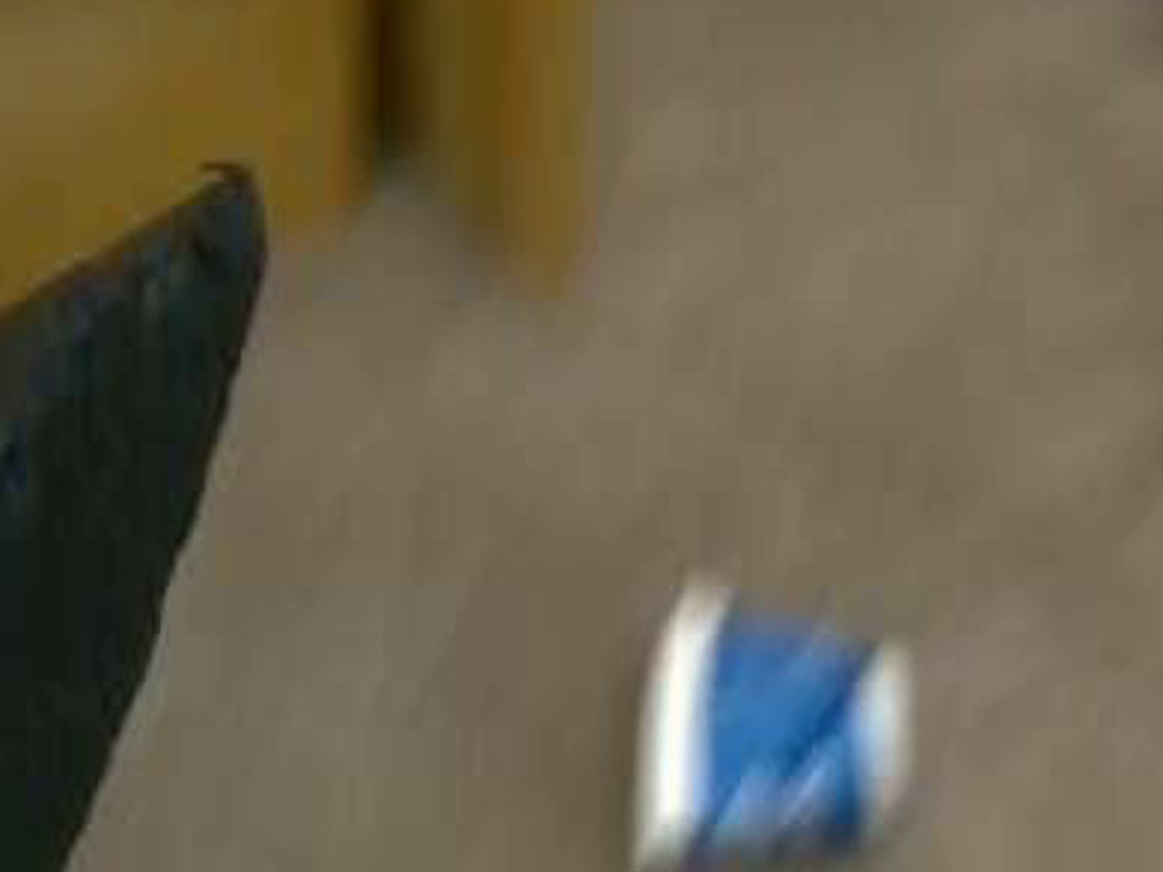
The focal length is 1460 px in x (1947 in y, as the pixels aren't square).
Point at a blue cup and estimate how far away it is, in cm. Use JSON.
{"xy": [774, 724], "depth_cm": 66.4}
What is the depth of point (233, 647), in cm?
70.8
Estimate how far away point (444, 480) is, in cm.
80.7
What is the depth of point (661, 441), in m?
0.855
